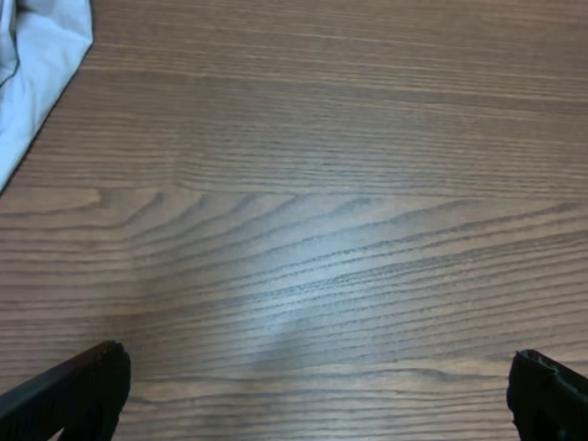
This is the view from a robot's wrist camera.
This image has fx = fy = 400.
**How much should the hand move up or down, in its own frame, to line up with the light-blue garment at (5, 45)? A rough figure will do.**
6 centimeters up

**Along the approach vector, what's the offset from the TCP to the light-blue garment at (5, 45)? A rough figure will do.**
20 centimeters

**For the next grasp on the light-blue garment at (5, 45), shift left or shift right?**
Left

